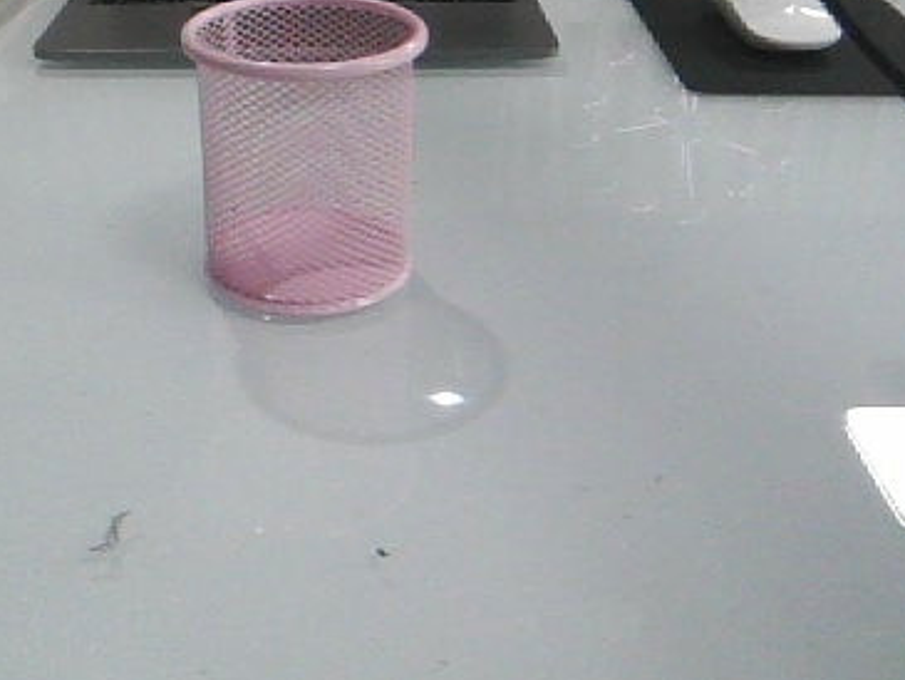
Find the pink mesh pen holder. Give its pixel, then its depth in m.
(308, 93), 0.415 m
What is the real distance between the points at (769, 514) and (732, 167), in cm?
24.7
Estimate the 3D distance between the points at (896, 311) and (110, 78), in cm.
42.4
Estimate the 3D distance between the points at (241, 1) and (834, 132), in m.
0.316
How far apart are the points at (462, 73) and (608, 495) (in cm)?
36.7
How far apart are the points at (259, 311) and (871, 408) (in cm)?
21.1
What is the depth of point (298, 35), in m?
0.489
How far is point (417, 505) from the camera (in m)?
0.356
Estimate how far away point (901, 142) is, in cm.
59.4
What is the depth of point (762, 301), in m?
0.458
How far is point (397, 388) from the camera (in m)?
0.409
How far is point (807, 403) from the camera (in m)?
0.399
